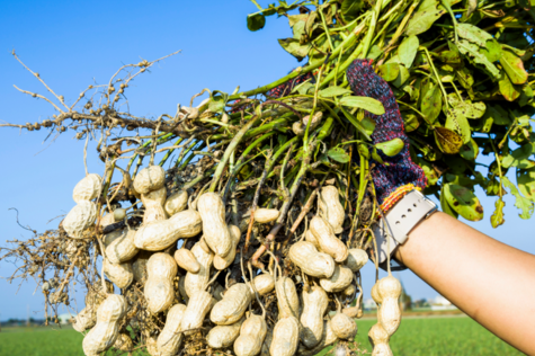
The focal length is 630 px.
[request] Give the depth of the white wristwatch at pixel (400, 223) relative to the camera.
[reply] 40.8 cm
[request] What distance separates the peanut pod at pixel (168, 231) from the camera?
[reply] 35.8 cm
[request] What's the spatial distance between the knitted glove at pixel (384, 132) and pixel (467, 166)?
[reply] 10.3 cm
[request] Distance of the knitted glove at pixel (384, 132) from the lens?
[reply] 41.7 cm
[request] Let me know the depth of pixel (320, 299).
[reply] 39.2 cm
